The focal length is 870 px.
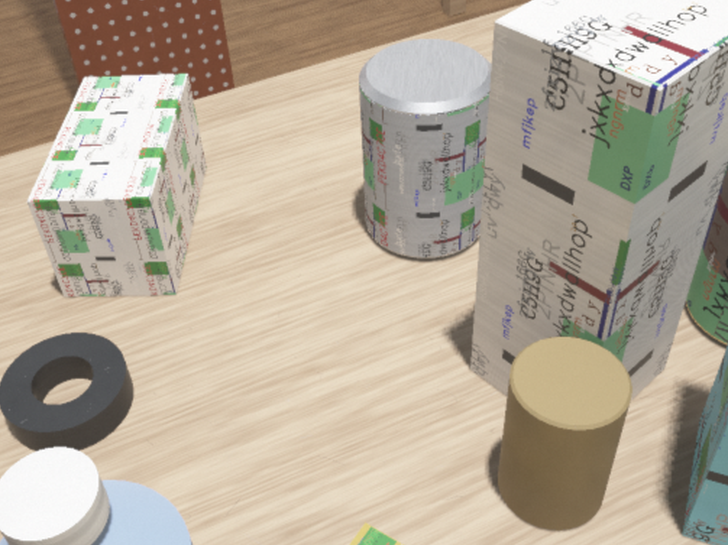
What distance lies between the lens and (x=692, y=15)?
0.318 meters

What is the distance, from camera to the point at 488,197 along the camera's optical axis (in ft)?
1.240

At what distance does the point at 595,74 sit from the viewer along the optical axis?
0.988 ft

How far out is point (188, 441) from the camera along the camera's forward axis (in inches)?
17.16

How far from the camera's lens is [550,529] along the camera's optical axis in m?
0.393

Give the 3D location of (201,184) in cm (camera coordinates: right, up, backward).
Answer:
(-11.0, 6.0, -58.5)

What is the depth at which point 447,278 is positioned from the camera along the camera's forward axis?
513mm

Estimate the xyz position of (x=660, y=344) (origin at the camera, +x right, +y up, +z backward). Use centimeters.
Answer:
(14.4, -3.5, -43.1)

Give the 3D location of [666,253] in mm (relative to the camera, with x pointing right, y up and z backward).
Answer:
(126, 8, -370)

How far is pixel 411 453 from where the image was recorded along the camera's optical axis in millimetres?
427

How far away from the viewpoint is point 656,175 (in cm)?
31.9

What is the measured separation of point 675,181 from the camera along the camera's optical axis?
13.19 inches
